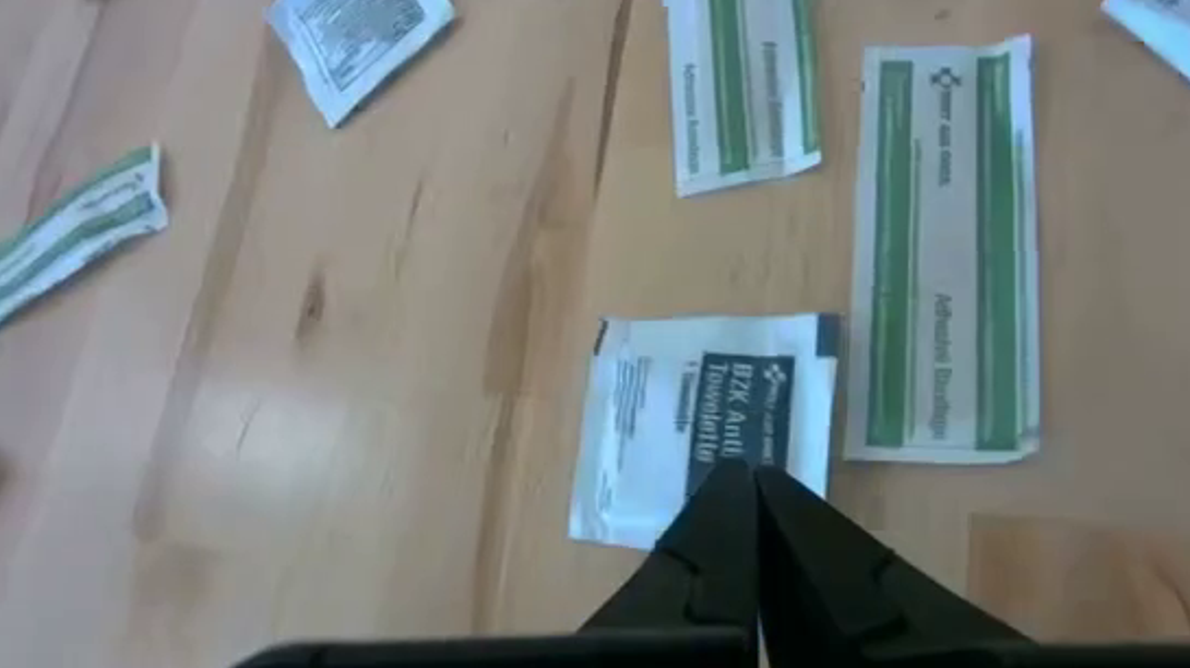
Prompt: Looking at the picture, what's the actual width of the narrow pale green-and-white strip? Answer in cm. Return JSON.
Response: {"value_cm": 3.5}

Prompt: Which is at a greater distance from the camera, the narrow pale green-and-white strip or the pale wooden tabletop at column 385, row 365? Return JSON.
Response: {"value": "pale wooden tabletop"}

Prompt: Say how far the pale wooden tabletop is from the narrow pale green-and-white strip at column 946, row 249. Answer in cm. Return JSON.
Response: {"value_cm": 13.7}

